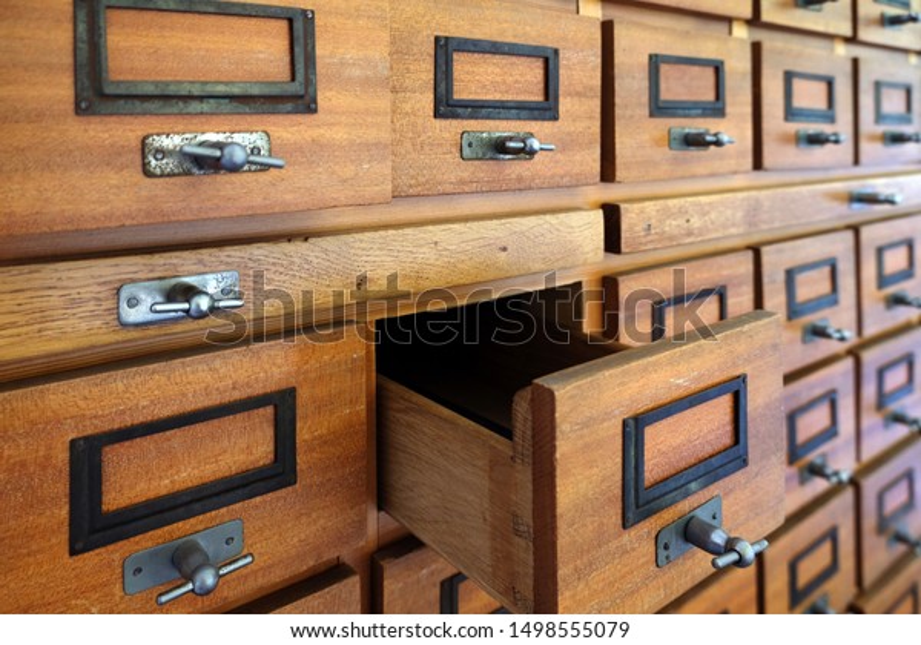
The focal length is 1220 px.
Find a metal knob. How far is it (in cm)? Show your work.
Pixel: (227, 155)
Opposite edges: (180, 149), (283, 163)
Span in the image = sqrt((283 - 180)**2 + (163 - 149)**2) = 104 px
Actual span ~ 5.1 cm
Distance from the camera = focal length * actual span / span in the image = 1220 * 5.1 / 104 = 59.8 cm
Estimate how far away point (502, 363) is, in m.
0.926
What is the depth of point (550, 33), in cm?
78.0
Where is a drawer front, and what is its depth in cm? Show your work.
Pixel: (674, 103)
Opposite edges: (602, 33), (745, 171)
Span in the image = sqrt((745 - 602)**2 + (171 - 33)**2) = 199 px
Actual span ~ 14.2 cm
Distance from the camera = focal length * actual span / span in the image = 1220 * 14.2 / 199 = 87.1 cm
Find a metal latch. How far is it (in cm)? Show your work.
Pixel: (188, 562)
Opposite edges: (123, 582), (241, 545)
Span in the image = sqrt((241 - 123)**2 + (582 - 545)**2) = 124 px
Actual span ~ 6.7 cm
Distance from the camera = focal length * actual span / span in the image = 1220 * 6.7 / 124 = 65.9 cm
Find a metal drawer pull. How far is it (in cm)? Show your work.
Pixel: (198, 572)
Opposite edges: (157, 596), (250, 553)
Span in the image = sqrt((250 - 157)**2 + (596 - 553)**2) = 102 px
Actual span ~ 5.4 cm
Distance from the camera = focal length * actual span / span in the image = 1220 * 5.4 / 102 = 64.6 cm
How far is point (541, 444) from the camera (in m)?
0.629
